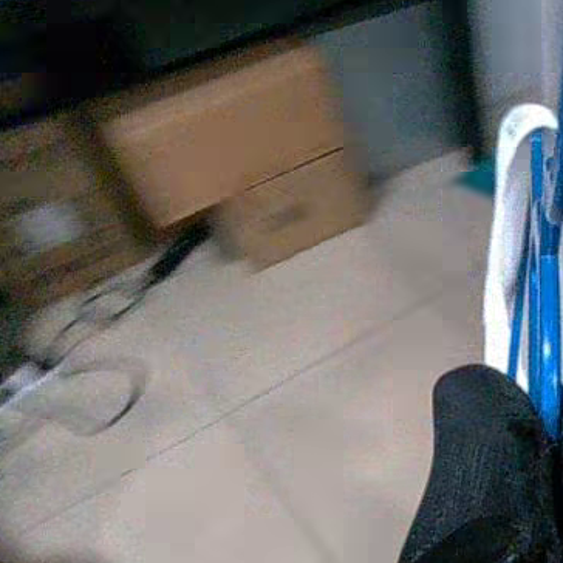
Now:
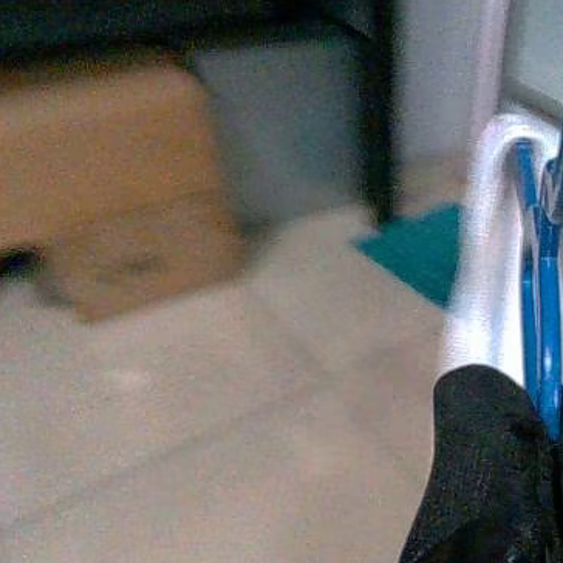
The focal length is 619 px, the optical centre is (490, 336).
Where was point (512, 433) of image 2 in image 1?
on the gripper
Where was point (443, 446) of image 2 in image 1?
on the gripper
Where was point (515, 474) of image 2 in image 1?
on the gripper
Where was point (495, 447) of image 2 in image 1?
on the gripper
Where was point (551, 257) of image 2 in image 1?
on the gripper
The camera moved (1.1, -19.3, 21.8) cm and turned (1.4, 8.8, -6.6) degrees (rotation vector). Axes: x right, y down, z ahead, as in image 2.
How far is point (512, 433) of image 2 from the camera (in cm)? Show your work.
Same point in image 1: it moves with the camera, so can't triangulate
Estimated depth ≈ 7.8 cm
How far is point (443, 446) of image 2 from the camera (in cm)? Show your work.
Same point in image 1: it moves with the camera, so can't triangulate
Estimated depth ≈ 7.7 cm
